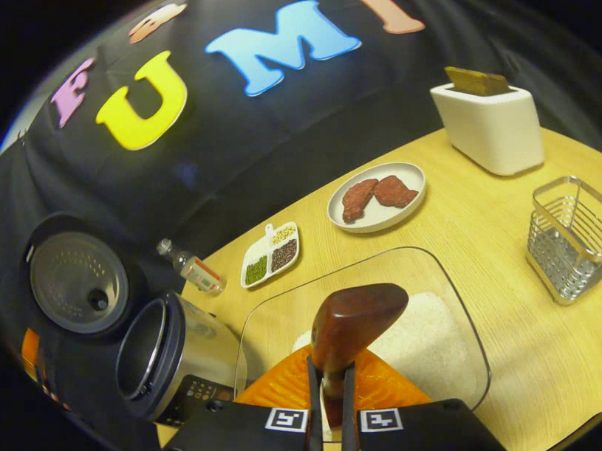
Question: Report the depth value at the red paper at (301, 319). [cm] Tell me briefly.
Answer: I don't see the red paper anywhere in the frame.

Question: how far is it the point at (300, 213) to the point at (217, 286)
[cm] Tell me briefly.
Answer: 30.0 cm or so.

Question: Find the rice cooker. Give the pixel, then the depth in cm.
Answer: (177, 359), 19.4 cm

